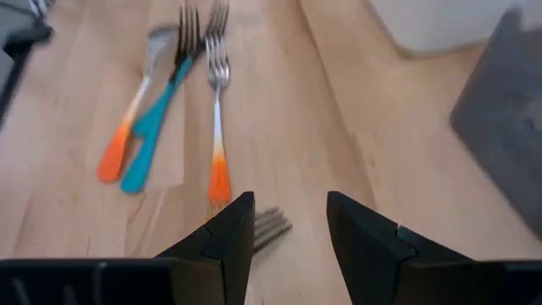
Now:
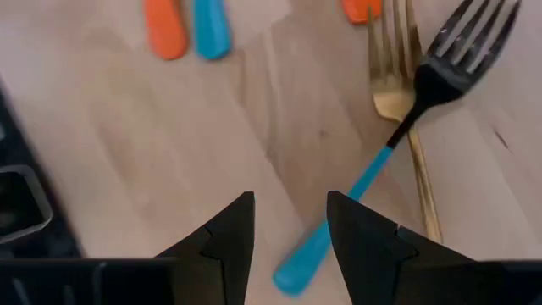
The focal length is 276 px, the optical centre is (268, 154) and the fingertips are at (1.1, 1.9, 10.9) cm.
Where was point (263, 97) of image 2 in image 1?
[141, 228]
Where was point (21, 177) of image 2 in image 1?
out of view
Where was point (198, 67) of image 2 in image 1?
[117, 194]
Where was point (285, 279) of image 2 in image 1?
out of view
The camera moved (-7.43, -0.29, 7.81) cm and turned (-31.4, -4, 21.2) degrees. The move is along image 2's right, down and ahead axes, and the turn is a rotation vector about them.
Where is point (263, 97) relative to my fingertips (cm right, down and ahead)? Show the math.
In image 1: (141, 228)
Lens distortion: small
Without the rotation = (141, 228) rotated by (31.4, 4, -21.2) degrees = (173, 112)
Parallax in x = 173 - 263 = -90 px
Pixels from centre = 173 - 268 = -95 px
Depth = (focal length * move right - pixels from centre * move ahead) / parallax = (276 * (-7.43) - (-95) * 7.81) / (-90) = (-2050.68 - (-741.95)) / (-90) = -1308.73 / (-90) = 14.5 cm
Right of the camera = (x - centre x) * depth / focal length = (263 - 268) * 14.5 / 276 = -0.3 cm
Down from the camera = (y - centre y) * depth / focal length = (97 - 154) * 14.5 / 276 = -3.0 cm
From the fingertips = (right, down, depth) - fingertips = (-0.3, -3.0, 14.5) - (1.1, 1.9, 10.9) = (-1.4, -4.9, 3.6) cm
Between the fingers? no
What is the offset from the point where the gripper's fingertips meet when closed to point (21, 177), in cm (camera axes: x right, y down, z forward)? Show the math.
In image 1: out of view, so can't triangulate
Estimated depth ≈ 17.6 cm
Right of the camera ≈ -16.0 cm
Down from the camera ≈ 1.5 cm
From the fingertips = (right, down, depth) - fingertips = (-16.0, 1.5, 17.6) - (1.1, 1.9, 10.9) = (-17.1, -0.4, 6.7) cm
Between the fingers? no
